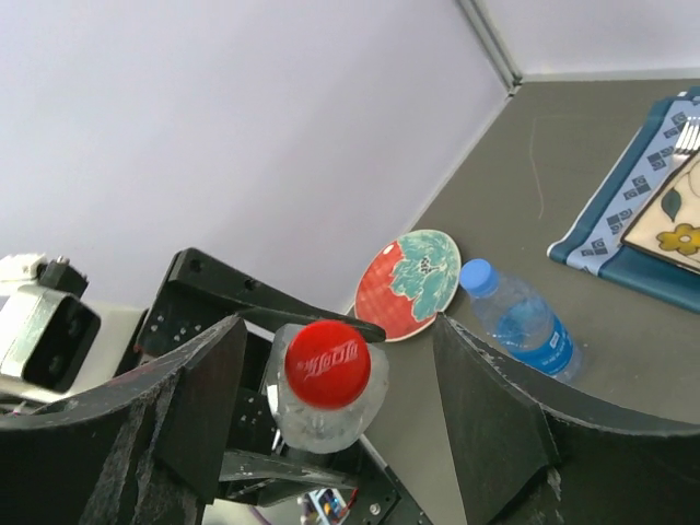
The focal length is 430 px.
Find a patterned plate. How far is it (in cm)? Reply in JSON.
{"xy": [409, 283], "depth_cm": 75.1}
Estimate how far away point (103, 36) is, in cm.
58.5
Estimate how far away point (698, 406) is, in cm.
41.2
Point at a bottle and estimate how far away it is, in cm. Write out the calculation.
Position in the image: (514, 314)
Endpoints: (499, 342), (540, 297)
Size in pixels = sqrt((540 - 499)^2 + (342 - 297)^2) = 61 px
Real size: about 6.2 cm
Depth = focal length * real size / size in pixels = 430 * 6.2 / 61 = 43.7 cm
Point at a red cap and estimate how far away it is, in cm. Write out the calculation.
Position in the image: (326, 360)
Endpoints: (327, 321), (327, 408)
Size in pixels = 408 - 321 = 87 px
Real size: about 3.0 cm
Depth = focal length * real size / size in pixels = 430 * 3.0 / 87 = 14.8 cm
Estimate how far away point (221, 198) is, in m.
0.729
